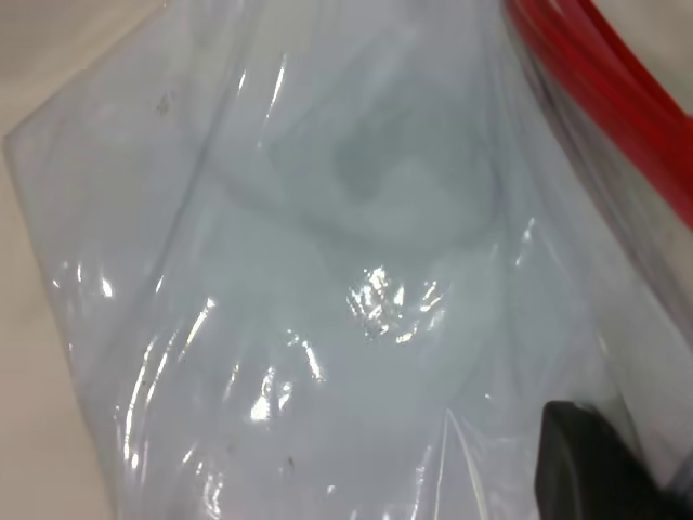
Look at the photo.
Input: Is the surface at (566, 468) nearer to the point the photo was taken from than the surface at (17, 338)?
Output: Yes.
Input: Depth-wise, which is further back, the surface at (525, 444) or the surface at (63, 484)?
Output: The surface at (63, 484), I'd say.
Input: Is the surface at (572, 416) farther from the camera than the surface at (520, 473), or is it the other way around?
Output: The surface at (520, 473) is more distant.
